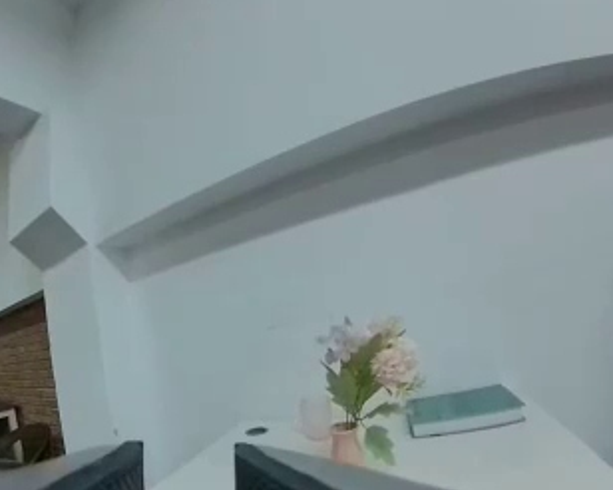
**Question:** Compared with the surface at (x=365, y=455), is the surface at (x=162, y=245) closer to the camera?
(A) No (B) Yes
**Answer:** (A) No

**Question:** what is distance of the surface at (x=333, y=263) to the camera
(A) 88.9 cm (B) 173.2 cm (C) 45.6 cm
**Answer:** (A) 88.9 cm

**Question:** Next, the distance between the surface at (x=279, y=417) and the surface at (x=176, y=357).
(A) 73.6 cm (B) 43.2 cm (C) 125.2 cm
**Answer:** (B) 43.2 cm

